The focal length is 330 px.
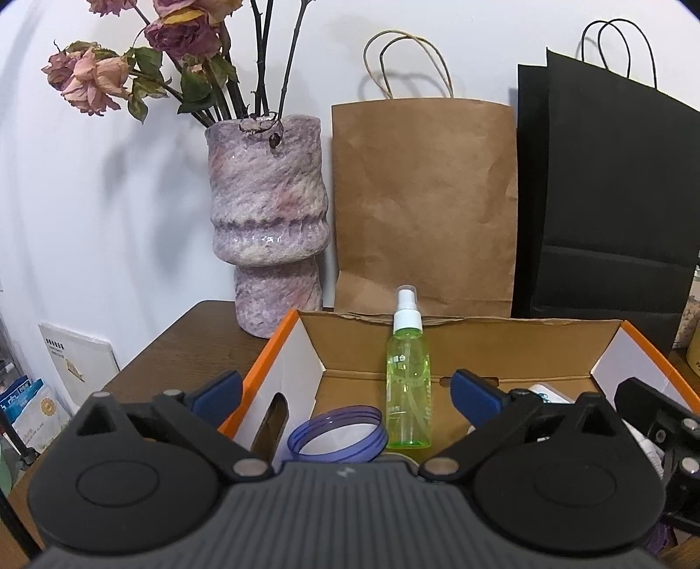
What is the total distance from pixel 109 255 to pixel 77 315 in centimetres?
26.6

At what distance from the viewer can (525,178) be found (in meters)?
0.30

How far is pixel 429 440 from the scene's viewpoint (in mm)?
205

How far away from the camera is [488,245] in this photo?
0.32m

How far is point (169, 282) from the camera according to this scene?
508mm

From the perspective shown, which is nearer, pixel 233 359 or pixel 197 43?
pixel 197 43

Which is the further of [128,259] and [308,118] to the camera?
[128,259]

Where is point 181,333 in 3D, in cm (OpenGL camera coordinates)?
(-21.2, -5.3, -37.7)

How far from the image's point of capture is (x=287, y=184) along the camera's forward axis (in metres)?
0.30

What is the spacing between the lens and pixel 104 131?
16.24 inches

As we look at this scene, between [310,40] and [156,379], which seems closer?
[156,379]

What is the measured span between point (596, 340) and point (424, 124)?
0.28 m

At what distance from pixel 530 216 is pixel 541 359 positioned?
14.4cm

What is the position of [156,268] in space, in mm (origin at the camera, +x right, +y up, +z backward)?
(-335, 41, -503)

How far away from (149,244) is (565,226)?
0.60 m

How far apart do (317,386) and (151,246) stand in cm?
41.0

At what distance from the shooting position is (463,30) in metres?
0.28

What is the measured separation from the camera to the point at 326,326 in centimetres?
28.3

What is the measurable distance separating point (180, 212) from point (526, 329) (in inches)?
19.24

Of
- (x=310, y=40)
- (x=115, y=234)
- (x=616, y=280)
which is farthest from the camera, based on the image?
(x=115, y=234)

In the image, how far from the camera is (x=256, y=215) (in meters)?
0.29

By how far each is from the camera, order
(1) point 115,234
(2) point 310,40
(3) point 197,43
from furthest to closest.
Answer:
(1) point 115,234 > (2) point 310,40 > (3) point 197,43

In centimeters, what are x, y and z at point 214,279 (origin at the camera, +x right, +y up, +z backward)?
(-21.0, 2.0, -48.6)
